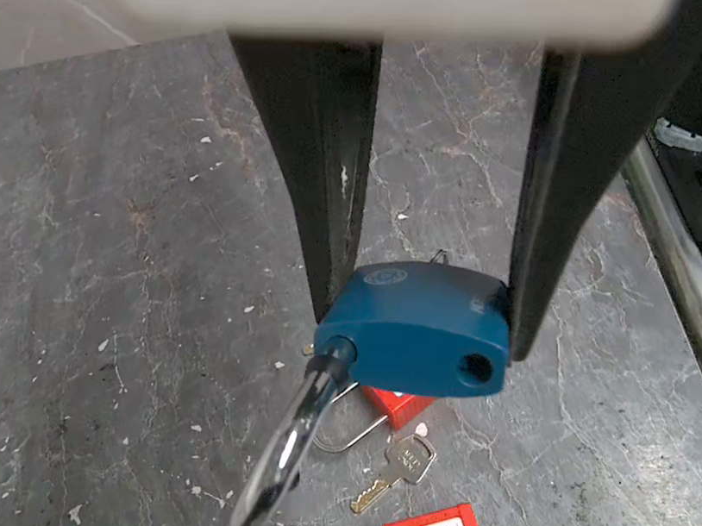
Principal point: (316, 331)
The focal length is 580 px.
Q1. Suppose the camera sits at the origin with axes x right, y down, z forward. Where, in cm, is the key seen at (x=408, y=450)?
A1. [4.9, 7.1, 31.5]

Q2. Measured from the camera, what are the coordinates of the blue padlock along x right, y down, z forward? Please use cm.
A2. [2.0, 0.1, 11.2]

